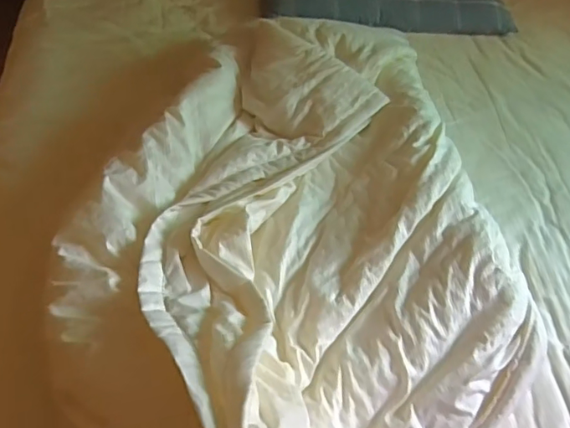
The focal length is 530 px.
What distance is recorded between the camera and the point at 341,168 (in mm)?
1013

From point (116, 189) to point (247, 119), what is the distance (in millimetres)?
324

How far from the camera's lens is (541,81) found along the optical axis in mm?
1312

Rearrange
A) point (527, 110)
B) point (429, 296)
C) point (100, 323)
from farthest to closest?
point (527, 110)
point (429, 296)
point (100, 323)

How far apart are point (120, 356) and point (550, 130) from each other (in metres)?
1.062

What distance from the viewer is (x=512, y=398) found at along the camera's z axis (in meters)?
0.779

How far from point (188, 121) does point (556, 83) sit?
942 mm

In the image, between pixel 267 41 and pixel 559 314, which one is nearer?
pixel 559 314

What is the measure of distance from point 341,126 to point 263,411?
0.628 metres

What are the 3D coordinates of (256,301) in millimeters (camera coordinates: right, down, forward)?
(-39, 119, 736)

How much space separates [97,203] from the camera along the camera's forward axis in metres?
0.829

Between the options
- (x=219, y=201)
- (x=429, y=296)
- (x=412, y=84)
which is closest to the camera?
(x=429, y=296)

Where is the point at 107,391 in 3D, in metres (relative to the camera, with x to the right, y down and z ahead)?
(-0.200, 0.199, 0.613)

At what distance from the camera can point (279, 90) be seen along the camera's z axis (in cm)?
105.4

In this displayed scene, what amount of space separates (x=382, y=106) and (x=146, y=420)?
0.744 metres

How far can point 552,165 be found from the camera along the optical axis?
45.66 inches

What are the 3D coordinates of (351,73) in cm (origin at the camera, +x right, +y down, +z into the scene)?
(13.9, -29.5, 107.9)

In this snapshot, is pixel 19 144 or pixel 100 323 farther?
pixel 19 144

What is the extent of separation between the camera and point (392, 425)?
738 mm

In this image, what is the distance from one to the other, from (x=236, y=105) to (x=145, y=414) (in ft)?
2.205

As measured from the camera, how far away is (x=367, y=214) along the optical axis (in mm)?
943

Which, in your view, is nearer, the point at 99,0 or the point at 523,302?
the point at 523,302

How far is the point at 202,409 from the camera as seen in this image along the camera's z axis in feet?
1.535
